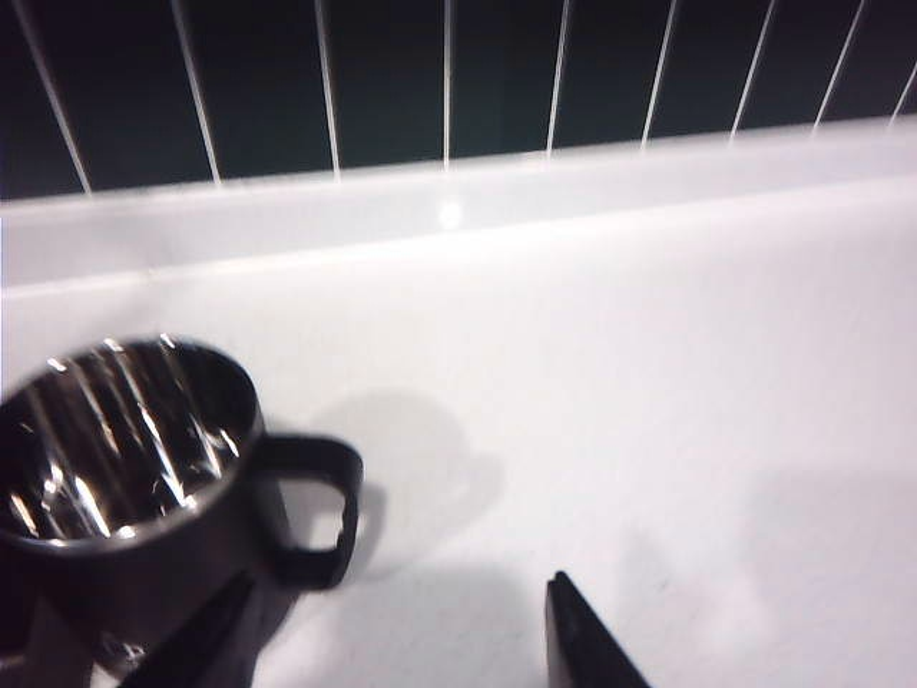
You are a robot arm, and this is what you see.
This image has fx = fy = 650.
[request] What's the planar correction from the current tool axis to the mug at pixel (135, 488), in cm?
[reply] left 12 cm and down 9 cm
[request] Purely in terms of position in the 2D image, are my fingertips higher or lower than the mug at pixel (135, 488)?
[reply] lower
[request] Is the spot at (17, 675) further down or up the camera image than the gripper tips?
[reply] down
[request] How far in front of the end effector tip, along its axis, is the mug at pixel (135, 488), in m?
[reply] roughly 0.12 m
